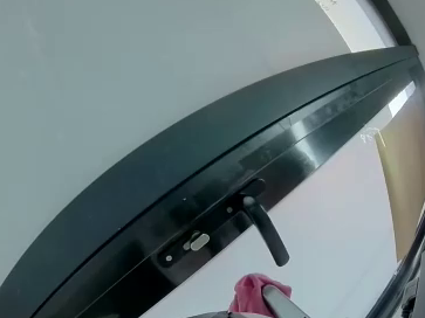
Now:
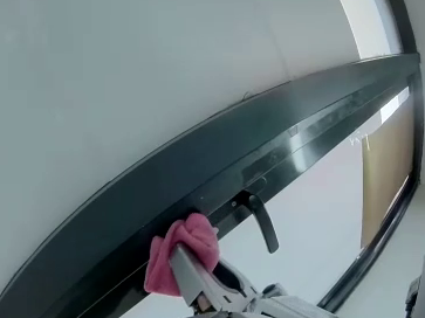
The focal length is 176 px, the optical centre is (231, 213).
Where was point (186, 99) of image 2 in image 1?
[177, 114]
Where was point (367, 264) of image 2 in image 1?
[406, 280]
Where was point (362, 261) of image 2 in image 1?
[401, 277]
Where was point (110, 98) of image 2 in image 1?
[108, 119]
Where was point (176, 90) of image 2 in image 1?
[167, 107]
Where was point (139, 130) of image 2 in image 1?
[134, 145]
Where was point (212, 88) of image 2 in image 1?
[202, 101]
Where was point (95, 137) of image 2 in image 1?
[95, 154]
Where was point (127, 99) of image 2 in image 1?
[122, 119]
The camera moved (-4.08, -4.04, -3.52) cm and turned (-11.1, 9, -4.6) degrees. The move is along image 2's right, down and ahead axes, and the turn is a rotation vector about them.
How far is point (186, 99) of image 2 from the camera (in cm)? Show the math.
In image 1: (177, 114)
Lens distortion: too large to triangulate
Depth ≈ 24.6 cm
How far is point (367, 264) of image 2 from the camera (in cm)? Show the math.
In image 1: (406, 280)
Lens distortion: too large to triangulate
Depth ≈ 77.7 cm
